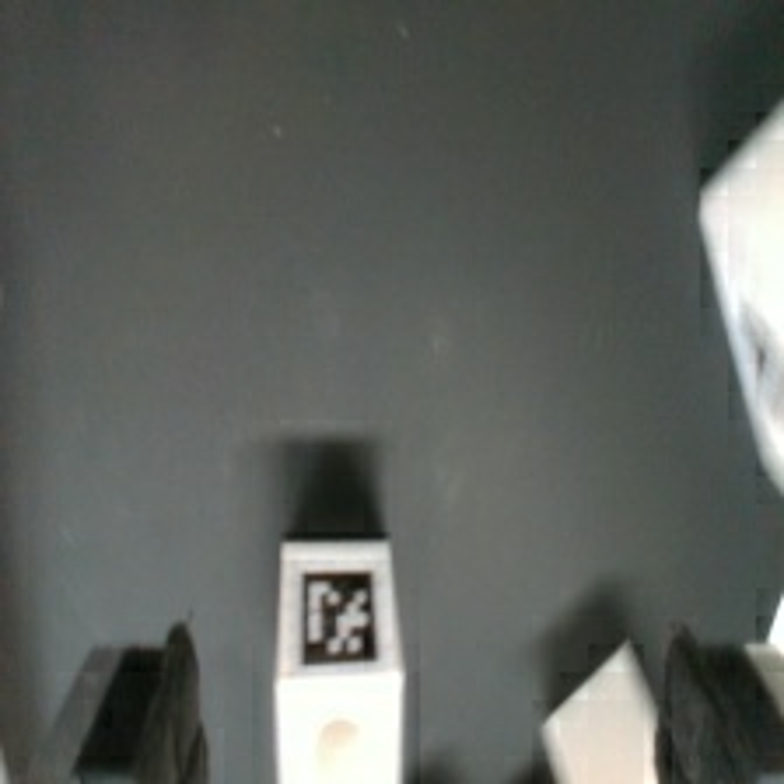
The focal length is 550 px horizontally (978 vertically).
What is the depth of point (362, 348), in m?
0.146
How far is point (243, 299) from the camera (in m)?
0.139
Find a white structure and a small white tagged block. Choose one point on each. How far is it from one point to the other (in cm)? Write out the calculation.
White structure: at (740, 211), depth ~ 14.1 cm
Small white tagged block: at (337, 687), depth ~ 13.7 cm
Offset across the image ~ 12.2 cm
Depth offset = 14.1 - 13.7 = 0.4 cm
Total distance = sqrt(offset across the image**2 + depth offset**2) = sqrt(12.2**2 + 0.4**2) = 12.2 cm
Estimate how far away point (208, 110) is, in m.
0.126
